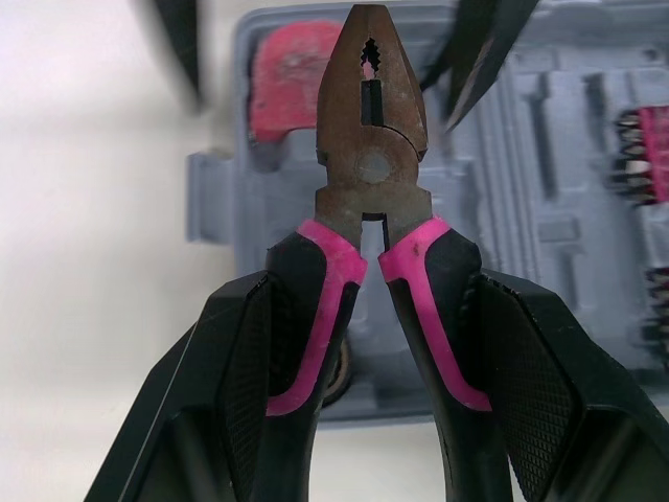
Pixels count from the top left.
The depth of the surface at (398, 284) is 8.8 cm.
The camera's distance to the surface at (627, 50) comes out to 21.1 cm.
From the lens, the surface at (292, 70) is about 19.8 cm away.
